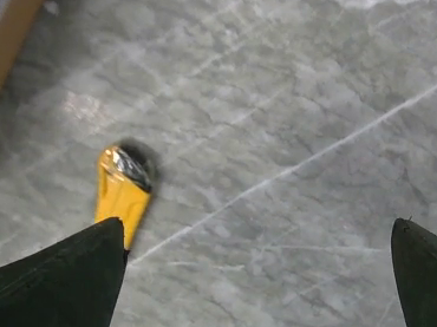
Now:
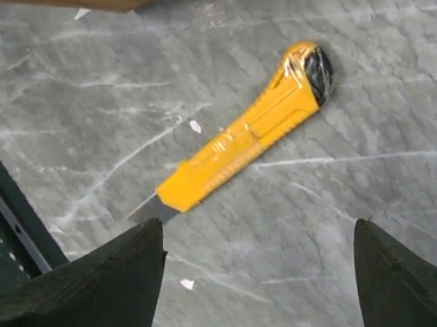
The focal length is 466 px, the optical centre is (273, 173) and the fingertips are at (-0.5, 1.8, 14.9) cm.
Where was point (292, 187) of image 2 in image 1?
[170, 267]
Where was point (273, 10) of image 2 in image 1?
[72, 132]
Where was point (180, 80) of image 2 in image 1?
[26, 227]
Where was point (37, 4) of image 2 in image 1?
out of view
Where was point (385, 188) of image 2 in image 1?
[245, 229]
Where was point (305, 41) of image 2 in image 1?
[109, 147]
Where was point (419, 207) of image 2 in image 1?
[281, 230]
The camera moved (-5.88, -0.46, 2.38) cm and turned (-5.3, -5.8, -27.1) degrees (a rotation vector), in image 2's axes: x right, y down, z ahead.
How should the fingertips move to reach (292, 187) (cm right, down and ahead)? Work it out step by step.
In image 1: (170, 267)
Lens distortion: small
With the camera's turn undone = (170, 267) rotated by (5.3, 5.8, 27.1) degrees = (197, 178)
Parallax in x = 197 - 292 = -95 px
Pixels from centre = 197 - 273 = -76 px
Depth = (focal length * move right - pixels from centre * move ahead) / parallax = (466 * (-5.88) - (-76) * 2.38) / (-95) = (-2740.08 - (-180.88)) / (-95) = -2559.2 / (-95) = 26.9 cm
Right of the camera = (x - centre x) * depth / focal length = (292 - 273) * 26.9 / 466 = 1.1 cm
Down from the camera = (y - centre y) * depth / focal length = (187 - 173) * 26.9 / 466 = 0.8 cm
Offset = (right, down, depth) - fingertips = (1.1, 0.8, 26.9) - (-0.5, 1.8, 14.9) = (1.6, -1.0, 12.0) cm
Between the fingers? no
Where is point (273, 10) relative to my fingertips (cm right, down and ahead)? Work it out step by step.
In image 1: (72, 132)
Lens distortion: small
With the camera's turn undone = (72, 132) rotated by (5.3, 5.8, 27.1) degrees = (170, 16)
Parallax in x = 170 - 273 = -103 px
Pixels from centre = 170 - 273 = -103 px
Depth = (focal length * move right - pixels from centre * move ahead) / parallax = (466 * (-5.88) - (-103) * 2.38) / (-103) = (-2740.08 - (-245.14)) / (-103) = -2494.94 / (-103) = 24.2 cm
Right of the camera = (x - centre x) * depth / focal length = (273 - 273) * 24.2 / 466 = 0.0 cm
Down from the camera = (y - centre y) * depth / focal length = (10 - 173) * 24.2 / 466 = -8.5 cm
Offset = (right, down, depth) - fingertips = (0.0, -8.5, 24.2) - (-0.5, 1.8, 14.9) = (0.5, -10.3, 9.3) cm
Between the fingers? no
